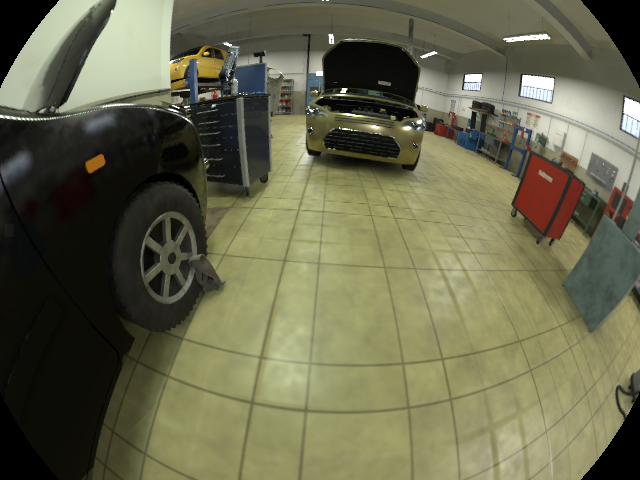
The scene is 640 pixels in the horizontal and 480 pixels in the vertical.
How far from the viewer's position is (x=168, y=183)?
0.688 meters

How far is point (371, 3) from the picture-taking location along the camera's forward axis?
342.5 cm

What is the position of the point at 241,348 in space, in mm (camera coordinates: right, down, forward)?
(-336, 464, 791)

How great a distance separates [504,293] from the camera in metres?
1.040

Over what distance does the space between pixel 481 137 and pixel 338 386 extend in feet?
31.386

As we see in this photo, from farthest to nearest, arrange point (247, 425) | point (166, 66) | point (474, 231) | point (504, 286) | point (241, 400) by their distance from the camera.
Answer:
point (166, 66), point (474, 231), point (504, 286), point (241, 400), point (247, 425)

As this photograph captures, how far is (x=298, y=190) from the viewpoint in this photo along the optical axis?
2.027m

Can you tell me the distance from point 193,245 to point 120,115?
2.266 feet

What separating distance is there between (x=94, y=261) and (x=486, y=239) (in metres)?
2.445

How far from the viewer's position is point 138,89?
1.544 m

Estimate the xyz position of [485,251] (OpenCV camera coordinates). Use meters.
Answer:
(1.372, 0.095, 1.398)

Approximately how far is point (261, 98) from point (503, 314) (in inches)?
95.62

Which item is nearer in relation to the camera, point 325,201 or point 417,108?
point 325,201

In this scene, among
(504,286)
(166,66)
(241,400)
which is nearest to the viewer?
(241,400)

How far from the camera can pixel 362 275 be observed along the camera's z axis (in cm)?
117.7

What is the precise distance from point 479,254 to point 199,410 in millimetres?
1989

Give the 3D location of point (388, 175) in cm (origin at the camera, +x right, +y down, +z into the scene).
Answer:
(87.9, -82.7, 255.9)

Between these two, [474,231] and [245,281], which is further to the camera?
[474,231]

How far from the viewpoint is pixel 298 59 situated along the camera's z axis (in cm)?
807.8

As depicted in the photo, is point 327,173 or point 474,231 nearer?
point 474,231

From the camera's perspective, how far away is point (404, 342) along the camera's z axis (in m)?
0.843

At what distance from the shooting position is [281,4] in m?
3.567

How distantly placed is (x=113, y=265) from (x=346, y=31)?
11.173m
